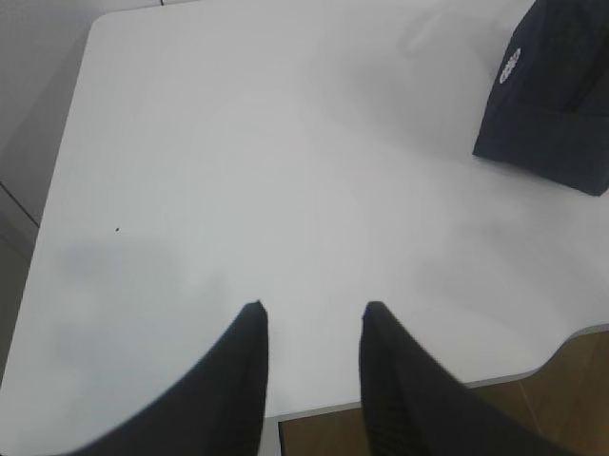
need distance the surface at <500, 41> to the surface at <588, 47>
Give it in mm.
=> about 267 mm
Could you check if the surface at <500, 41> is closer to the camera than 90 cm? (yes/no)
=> yes
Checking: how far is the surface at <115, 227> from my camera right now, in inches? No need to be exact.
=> about 18 in
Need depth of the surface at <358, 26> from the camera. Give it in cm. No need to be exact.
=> about 63 cm
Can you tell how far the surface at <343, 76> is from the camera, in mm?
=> about 567 mm
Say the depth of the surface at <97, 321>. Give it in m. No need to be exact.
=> about 0.39 m
